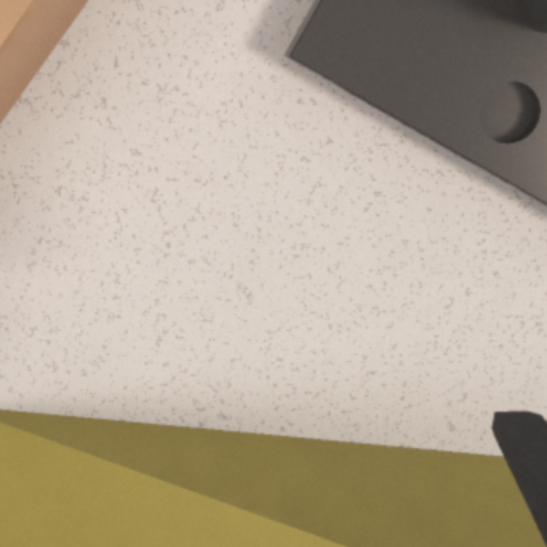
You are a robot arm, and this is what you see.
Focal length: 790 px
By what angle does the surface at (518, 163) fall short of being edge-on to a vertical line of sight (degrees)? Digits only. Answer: 90
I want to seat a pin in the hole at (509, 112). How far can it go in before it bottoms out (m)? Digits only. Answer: 0.005
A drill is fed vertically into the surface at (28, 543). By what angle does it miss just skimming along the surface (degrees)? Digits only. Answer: 64
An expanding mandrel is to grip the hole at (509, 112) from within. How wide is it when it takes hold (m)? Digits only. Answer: 0.016
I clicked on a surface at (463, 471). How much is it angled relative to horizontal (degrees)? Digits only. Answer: 90
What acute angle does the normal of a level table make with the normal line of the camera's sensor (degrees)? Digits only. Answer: 18
